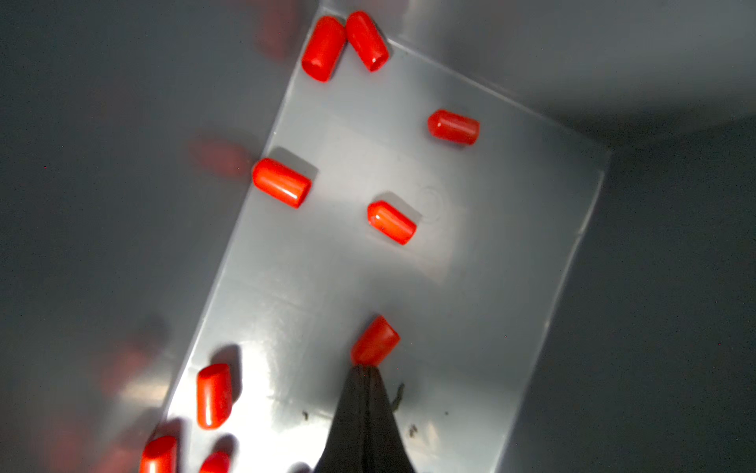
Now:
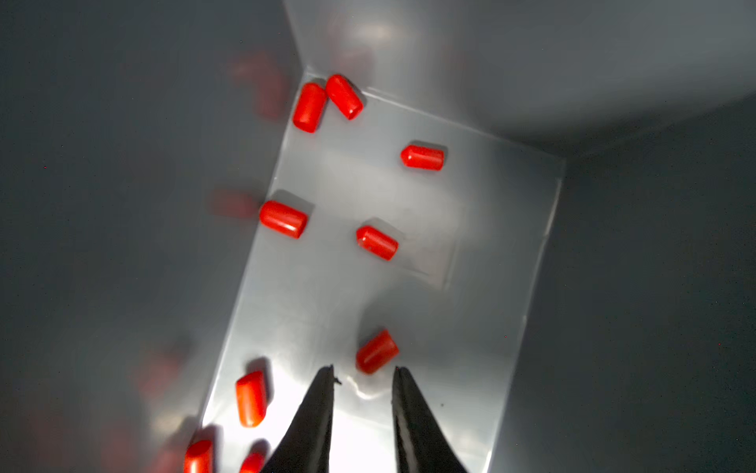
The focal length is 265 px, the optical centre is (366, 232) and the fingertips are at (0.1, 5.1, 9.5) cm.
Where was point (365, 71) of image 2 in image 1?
[395, 13]
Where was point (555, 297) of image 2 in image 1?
[591, 304]
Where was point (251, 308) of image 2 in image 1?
[233, 285]
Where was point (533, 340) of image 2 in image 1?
[557, 350]
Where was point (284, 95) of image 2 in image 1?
[294, 30]
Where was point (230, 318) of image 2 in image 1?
[208, 297]
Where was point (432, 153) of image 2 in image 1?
[465, 124]
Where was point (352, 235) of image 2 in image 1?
[362, 211]
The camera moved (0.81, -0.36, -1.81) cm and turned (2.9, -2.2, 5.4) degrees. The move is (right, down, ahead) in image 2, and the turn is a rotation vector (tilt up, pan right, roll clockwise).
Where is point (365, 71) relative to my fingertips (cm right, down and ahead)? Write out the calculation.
In image 1: (395, 13)
Lens distortion: small
Corrected for the turn = (395, 13) rotated by (-2.9, 2.2, -5.4) degrees = (385, 32)
Parallax in y = 32 - 71 = -39 px
Pixels from centre = 32 - 232 = -200 px
Depth = (focal length × move down - pixels from centre × move ahead) / parallax = (265 × (-0.36) - (-200) × (-1.81)) / (-39) = (-95.4 - 362) / (-39) = -457.4 / (-39) = 11.7 cm
Right of the camera ≈ -0.1 cm
Down from the camera ≈ -6.6 cm
Offset = (right, down, depth) - fingertips = (-0.1, -6.6, 11.7) - (0.1, 5.1, 9.5) = (-0.2, -11.7, 2.2) cm
Would the fingertips close on that exact spot? no
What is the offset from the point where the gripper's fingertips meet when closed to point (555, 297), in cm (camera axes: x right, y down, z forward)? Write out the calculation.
In image 1: (591, 304)
Lens distortion: small
Corrected for the turn = (591, 304) rotated by (-2.9, 2.2, -5.4) degrees = (619, 298)
Parallax in x = 619 - 555 = 64 px
Pixels from centre = 619 - 366 = 253 px
Depth = (focal length × move right - pixels from centre × move ahead) / parallax = (265 × 0.81 - 253 × (-1.81)) / 64 = (214.65 - (-457.93)) / 64 = 672.58 / 64 = 10.5 cm
Right of the camera ≈ 7.5 cm
Down from the camera ≈ 2.4 cm
Offset = (right, down, depth) - fingertips = (7.5, 2.4, 10.5) - (0.1, 5.1, 9.5) = (7.4, -2.7, 1.0) cm
Would the fingertips close on that exact spot? no
